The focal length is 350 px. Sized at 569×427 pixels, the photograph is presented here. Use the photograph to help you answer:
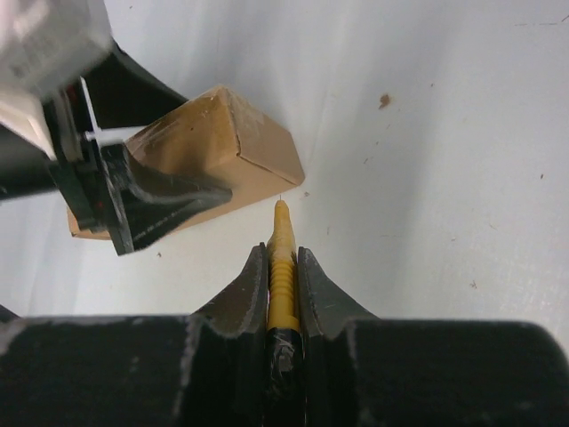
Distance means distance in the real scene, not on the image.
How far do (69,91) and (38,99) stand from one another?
0.105 feet

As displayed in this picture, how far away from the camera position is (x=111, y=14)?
0.438 metres

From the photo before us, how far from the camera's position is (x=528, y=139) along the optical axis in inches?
9.06

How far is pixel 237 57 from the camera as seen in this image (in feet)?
1.126

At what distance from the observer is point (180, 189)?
0.214 metres

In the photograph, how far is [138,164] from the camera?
183 mm

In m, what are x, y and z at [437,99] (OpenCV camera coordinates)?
(0.111, -0.087, 0.258)

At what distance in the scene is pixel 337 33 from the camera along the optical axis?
29.7cm

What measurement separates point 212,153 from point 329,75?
0.444ft

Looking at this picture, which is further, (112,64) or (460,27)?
(460,27)

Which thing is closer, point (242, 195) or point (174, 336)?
point (174, 336)

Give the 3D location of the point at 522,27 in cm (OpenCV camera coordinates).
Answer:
(16.1, -13.0, 23.6)

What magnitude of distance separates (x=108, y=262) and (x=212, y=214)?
17.3 cm

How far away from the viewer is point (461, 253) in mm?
244

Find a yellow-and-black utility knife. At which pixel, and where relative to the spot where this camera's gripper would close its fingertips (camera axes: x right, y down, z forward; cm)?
[282, 268], offset (-0.1, 0.1, -2.8)

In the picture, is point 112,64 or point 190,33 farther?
point 190,33

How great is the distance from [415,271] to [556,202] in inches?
3.92

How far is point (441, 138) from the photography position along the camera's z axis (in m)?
0.255
